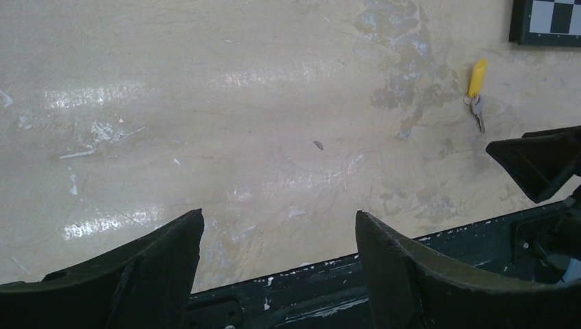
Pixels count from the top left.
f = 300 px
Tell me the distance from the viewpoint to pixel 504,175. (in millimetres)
Roughly 423mm.

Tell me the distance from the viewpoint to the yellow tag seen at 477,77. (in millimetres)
Roughly 359mm.

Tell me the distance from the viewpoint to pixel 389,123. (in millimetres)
Roughly 347mm.

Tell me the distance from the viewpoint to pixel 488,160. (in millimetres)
Roughly 408mm.

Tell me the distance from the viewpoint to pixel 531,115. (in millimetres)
Roughly 416mm.

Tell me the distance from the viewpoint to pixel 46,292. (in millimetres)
Roughly 52mm.

